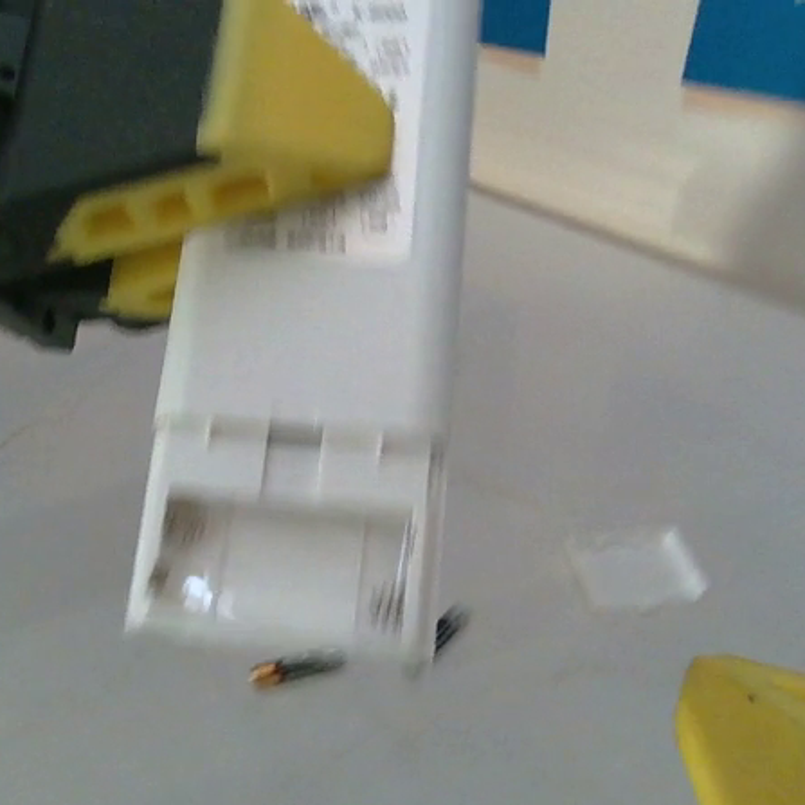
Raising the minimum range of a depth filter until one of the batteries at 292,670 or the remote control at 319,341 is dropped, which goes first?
the remote control

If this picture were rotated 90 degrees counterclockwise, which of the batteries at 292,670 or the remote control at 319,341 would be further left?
the remote control

